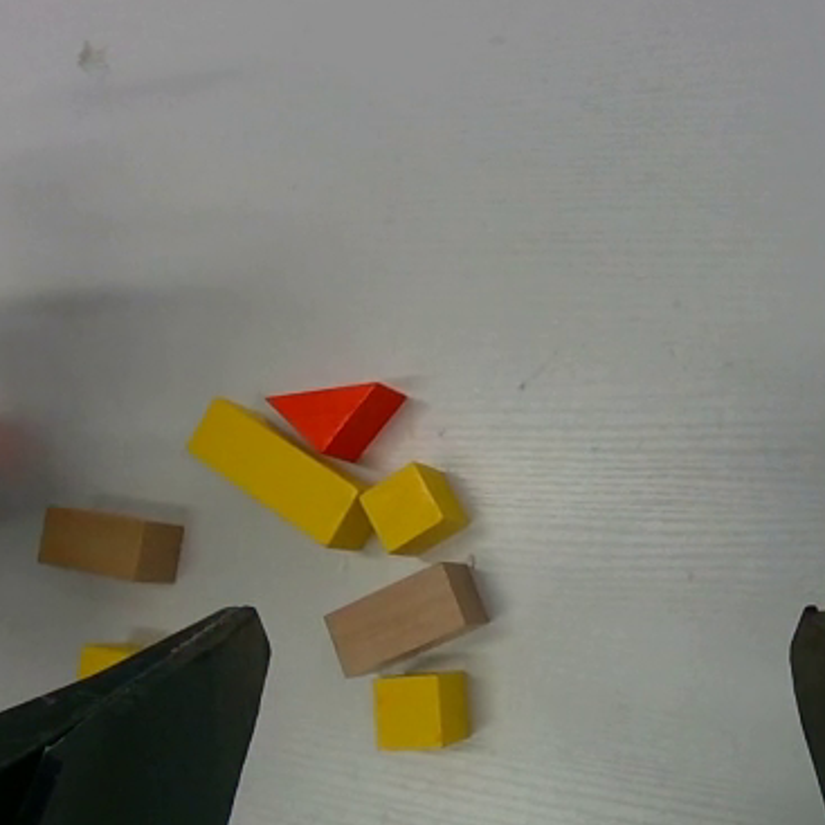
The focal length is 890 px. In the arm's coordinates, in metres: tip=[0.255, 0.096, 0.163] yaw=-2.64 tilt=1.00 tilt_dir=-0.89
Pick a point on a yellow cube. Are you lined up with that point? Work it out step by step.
Yellow cube: at (423, 709)
Spot straight below the gripper: (664, 619)
Offset right in the image ≈ -0.079 m
Offset up in the image ≈ -0.030 m
Image right, in the arm's axes = (cos(yaw), sin(yaw)) = (cos(-2.64), sin(-2.64)) = (-0.877, -0.481)
Image up, in the arm's axes = (-sin(yaw), cos(yaw)) = (0.481, -0.877)
Move = offset right × image right + offset up × image up = -0.079 × (-0.877, -0.481) + (-0.030) × (0.481, -0.877) = (0.055, 0.064) m
New position = tip + move = (0.255, 0.096) + (0.055, 0.064) = (0.310, 0.160) m
Length of the move = √(0.055² + 0.064²) = 0.084 m
Lined up (within 0.02 m)? 0.084 ≥ 0.02, so no
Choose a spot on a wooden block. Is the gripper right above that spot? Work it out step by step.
Wooden block: at (432, 608)
Spot straight below the gripper: (664, 619)
Offset right in the image ≈ -0.076 m
Offset up in the image ≈ 0.004 m
Image right, in the arm's axes = (cos(yaw), sin(yaw)) = (cos(-2.64), sin(-2.64)) = (-0.877, -0.481)
Image up, in the arm's axes = (-sin(yaw), cos(yaw)) = (0.481, -0.877)
Move = offset right × image right + offset up × image up = -0.076 × (-0.877, -0.481) + 0.004 × (0.481, -0.877) = (0.069, 0.033) m
New position = tip + move = (0.255, 0.096) + (0.069, 0.033) = (0.324, 0.129) m
Length of the move = √(0.069² + 0.033²) = 0.076 m
Lined up (within 0.02 m)? 0.076 ≥ 0.02, so no
